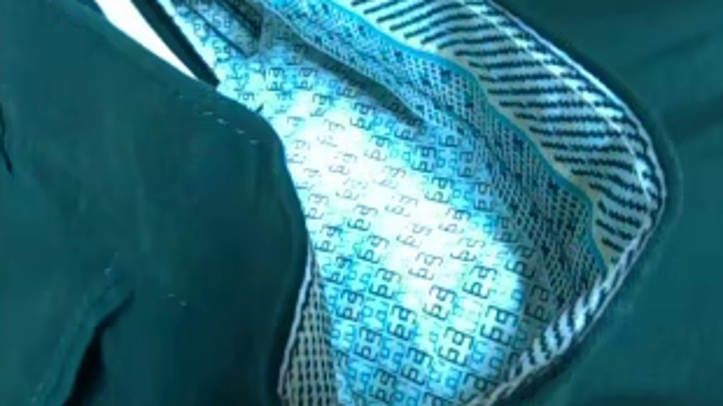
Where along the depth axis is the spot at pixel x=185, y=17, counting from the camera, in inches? Its depth is about 8.4 in.
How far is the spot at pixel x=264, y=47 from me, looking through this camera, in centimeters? The spot at pixel x=264, y=47 sits about 21.6 cm away.
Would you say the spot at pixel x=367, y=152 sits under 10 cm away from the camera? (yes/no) no
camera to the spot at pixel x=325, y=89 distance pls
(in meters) I'd say 0.217 m.
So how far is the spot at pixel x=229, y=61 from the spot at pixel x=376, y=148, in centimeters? Just about 4.8 cm.
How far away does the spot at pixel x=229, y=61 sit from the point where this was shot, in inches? Looks like 8.5 in.
